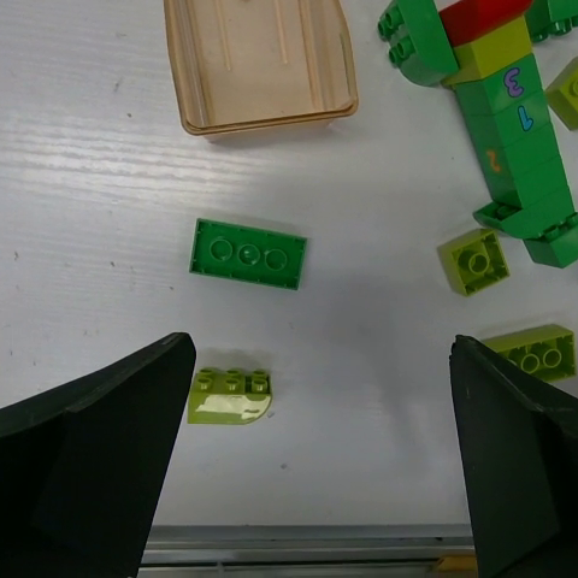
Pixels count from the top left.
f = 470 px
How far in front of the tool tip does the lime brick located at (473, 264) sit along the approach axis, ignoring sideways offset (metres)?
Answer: roughly 0.12 metres
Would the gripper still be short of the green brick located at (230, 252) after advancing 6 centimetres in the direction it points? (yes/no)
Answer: yes
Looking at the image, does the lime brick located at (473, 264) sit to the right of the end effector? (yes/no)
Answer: yes
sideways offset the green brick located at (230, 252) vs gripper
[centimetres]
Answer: 5 centimetres to the left
